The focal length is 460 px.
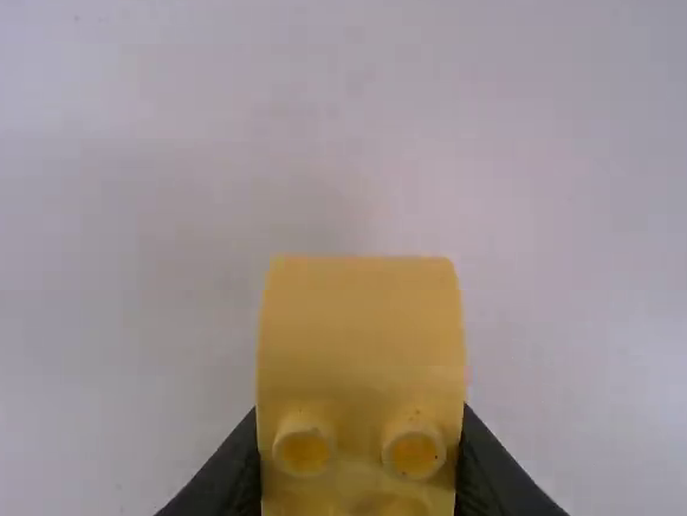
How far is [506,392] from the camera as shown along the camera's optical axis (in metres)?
0.16

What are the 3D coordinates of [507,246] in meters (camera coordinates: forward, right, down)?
(0.161, 0.058, -0.004)

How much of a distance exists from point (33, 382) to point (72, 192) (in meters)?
0.07

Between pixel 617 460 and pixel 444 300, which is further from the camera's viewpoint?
pixel 617 460

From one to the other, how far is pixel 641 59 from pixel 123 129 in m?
0.18

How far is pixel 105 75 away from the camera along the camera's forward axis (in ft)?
0.49

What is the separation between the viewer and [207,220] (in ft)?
0.51

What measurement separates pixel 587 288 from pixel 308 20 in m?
0.13

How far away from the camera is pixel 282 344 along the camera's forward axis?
0.07 meters

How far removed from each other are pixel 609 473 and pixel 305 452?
0.15m

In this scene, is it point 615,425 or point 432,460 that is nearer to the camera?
point 432,460

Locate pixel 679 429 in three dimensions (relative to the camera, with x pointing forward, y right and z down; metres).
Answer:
(0.168, 0.126, 0.064)

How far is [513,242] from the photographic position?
0.527 feet

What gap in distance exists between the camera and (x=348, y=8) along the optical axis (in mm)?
153

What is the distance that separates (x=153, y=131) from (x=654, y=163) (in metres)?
0.17

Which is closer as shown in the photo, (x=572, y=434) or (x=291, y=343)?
(x=291, y=343)

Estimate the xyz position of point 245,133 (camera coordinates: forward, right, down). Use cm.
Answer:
(15.4, -3.3, -4.2)

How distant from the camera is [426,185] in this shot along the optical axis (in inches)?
6.22

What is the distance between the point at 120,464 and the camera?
0.16 metres

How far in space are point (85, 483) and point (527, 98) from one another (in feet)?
0.66

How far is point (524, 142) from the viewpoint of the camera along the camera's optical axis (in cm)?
15.8
